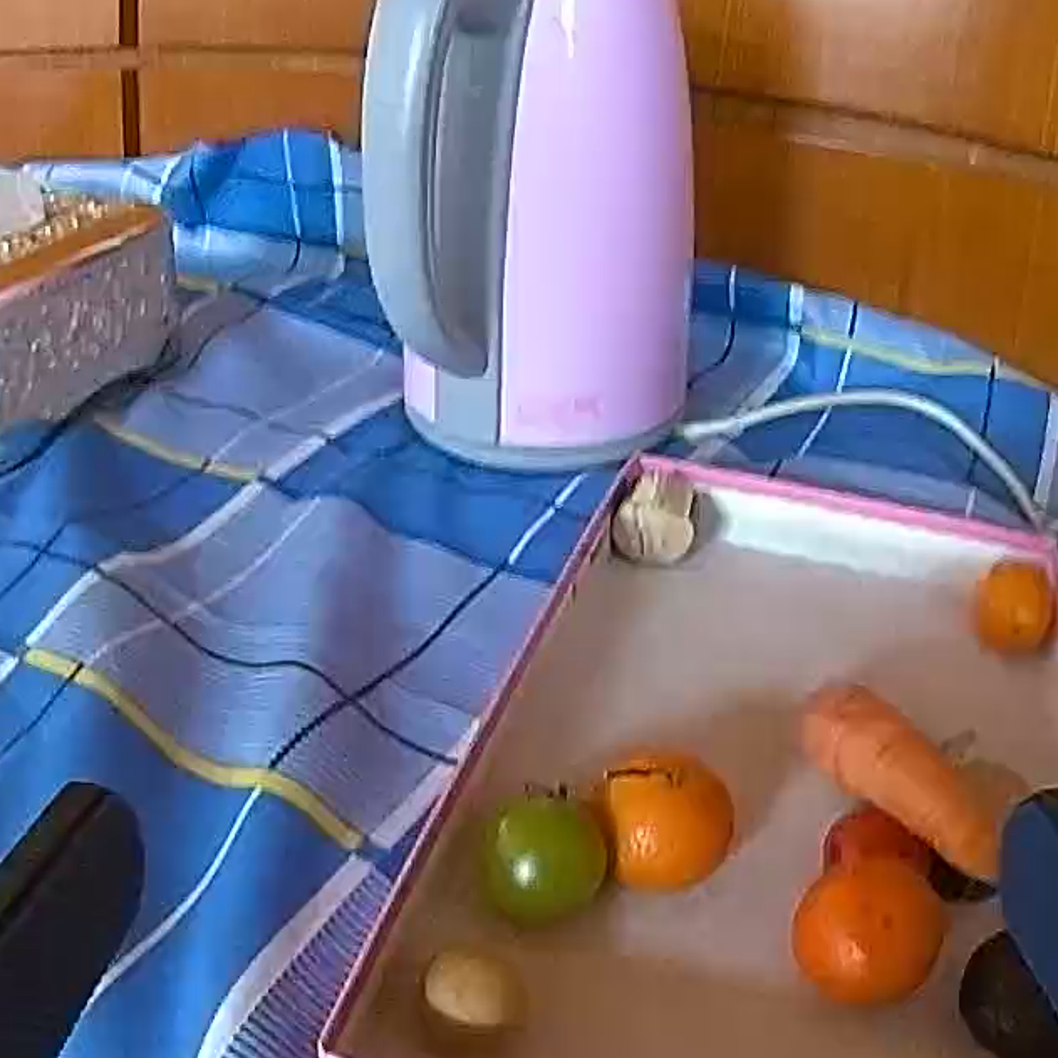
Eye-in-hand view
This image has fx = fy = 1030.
Input: Measure the width of the green tomato from the image.
Output: 3.4 cm.
Input: Measure the width of the orange from the image.
Output: 3.4 cm.
Input: Tell me how far into the scene the silver tissue box sits, measured from the camera.
Output: 44.2 cm.
Input: If I drew a straight line from the pink kettle @ (537, 193) to the green tomato @ (540, 855), how long would it be?
Output: 27.5 cm.
Input: Estimate the real-world distance between the orange @ (666, 817) and the small tan ball @ (473, 998).
Output: 7.2 cm.
Input: Which of these is closer to the viewer: the carrot or the small tan ball?
Output: The small tan ball.
